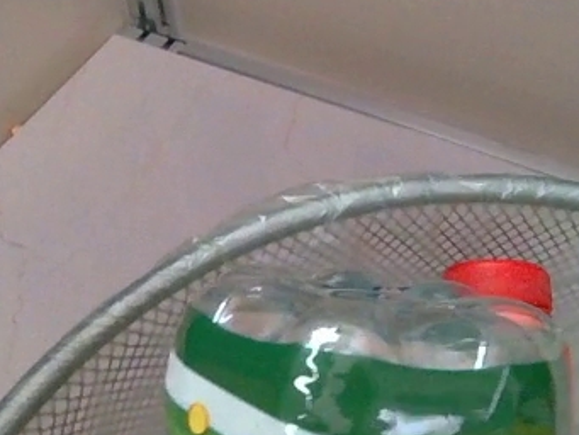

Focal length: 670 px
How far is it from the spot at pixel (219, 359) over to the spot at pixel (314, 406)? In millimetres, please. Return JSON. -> {"estimate_mm": 16}
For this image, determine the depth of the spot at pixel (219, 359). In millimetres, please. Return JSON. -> {"estimate_mm": 93}
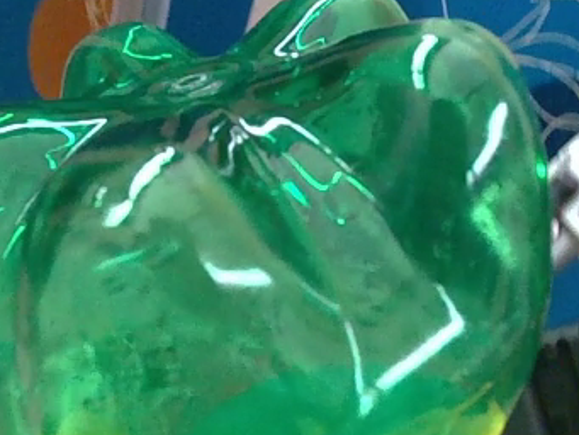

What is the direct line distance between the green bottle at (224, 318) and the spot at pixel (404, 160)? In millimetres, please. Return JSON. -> {"estimate_mm": 26}
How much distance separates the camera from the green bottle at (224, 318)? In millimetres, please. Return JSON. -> {"estimate_mm": 59}
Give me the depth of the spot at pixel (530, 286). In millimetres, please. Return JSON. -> {"estimate_mm": 72}
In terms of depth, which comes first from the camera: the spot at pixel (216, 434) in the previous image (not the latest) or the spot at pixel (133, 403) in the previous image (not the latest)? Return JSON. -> {"estimate": "spot at pixel (216, 434) in the previous image (not the latest)"}
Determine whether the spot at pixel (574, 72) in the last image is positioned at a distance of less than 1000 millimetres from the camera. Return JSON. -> {"estimate": true}
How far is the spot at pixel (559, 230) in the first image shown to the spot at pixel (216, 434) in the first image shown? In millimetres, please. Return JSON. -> {"estimate_mm": 127}
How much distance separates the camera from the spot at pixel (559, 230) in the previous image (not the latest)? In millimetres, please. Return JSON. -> {"estimate_mm": 181}
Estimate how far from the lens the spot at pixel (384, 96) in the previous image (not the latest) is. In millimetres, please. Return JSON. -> {"estimate_mm": 659}
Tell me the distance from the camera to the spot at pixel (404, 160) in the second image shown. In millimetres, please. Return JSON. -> {"estimate_mm": 71}
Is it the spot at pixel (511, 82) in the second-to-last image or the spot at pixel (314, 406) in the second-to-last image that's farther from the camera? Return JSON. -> {"estimate": "spot at pixel (511, 82) in the second-to-last image"}
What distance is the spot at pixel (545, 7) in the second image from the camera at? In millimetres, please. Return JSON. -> {"estimate_mm": 542}
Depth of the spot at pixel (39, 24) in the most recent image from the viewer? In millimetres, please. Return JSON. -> {"estimate_mm": 633}
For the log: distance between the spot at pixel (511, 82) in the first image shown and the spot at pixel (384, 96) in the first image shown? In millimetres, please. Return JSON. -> {"estimate_mm": 126}
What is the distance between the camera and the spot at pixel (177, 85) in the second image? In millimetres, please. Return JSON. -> {"estimate_mm": 81}
